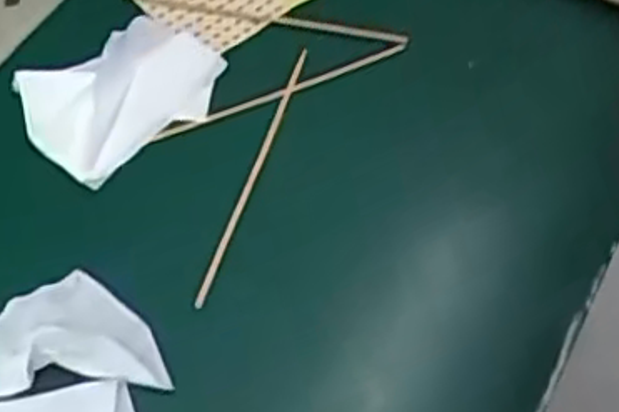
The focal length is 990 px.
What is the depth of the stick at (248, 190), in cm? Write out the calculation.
Edge pixels: (305, 49), (196, 309)
True span ≈ 13.0 cm
Apparent span = √((305 - 196)² + (309 - 49)²) = 282 px
Depth = focal length × true span / apparent span = 990 × 13.0 / 282 = 45.6 cm
